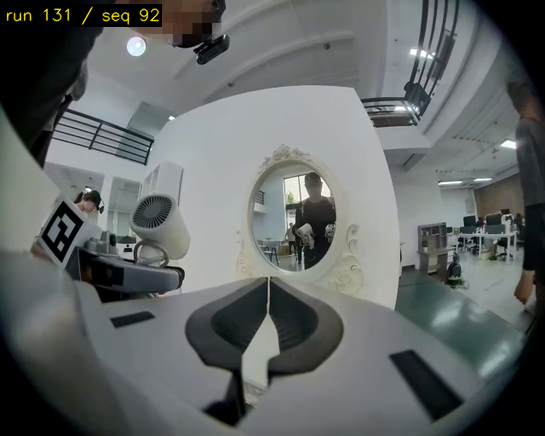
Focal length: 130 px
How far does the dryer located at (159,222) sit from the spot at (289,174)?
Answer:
652 mm
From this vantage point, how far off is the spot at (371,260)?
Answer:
459 mm
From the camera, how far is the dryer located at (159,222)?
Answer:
126 mm
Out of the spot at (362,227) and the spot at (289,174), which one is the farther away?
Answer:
the spot at (289,174)
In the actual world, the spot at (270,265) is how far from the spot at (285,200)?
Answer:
361 mm
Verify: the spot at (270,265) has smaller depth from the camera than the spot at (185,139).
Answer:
yes
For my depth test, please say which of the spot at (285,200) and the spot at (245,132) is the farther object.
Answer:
the spot at (245,132)
